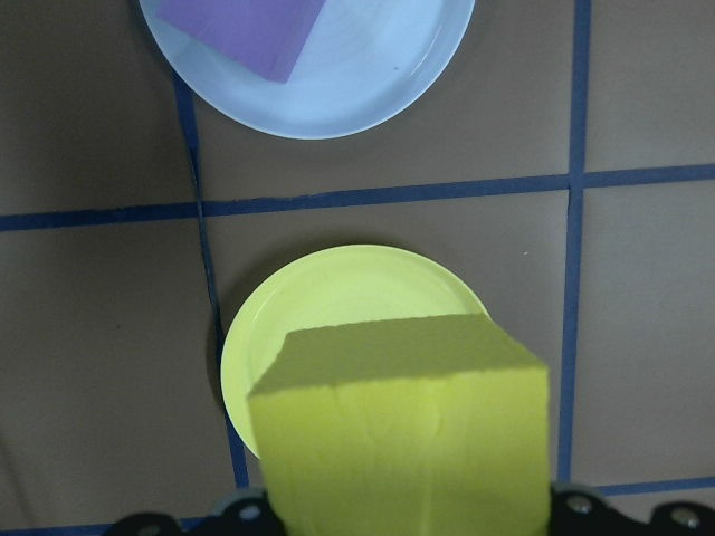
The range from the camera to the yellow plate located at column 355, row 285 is thirty-five centimetres.
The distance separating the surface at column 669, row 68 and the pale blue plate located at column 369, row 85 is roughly nineteen centimetres.
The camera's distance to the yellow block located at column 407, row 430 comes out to eleven centimetres.
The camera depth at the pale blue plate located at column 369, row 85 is thirty-one centimetres.
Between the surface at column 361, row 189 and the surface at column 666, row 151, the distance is twenty centimetres.
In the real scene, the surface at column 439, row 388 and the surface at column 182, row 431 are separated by thirty-three centimetres, point to point.
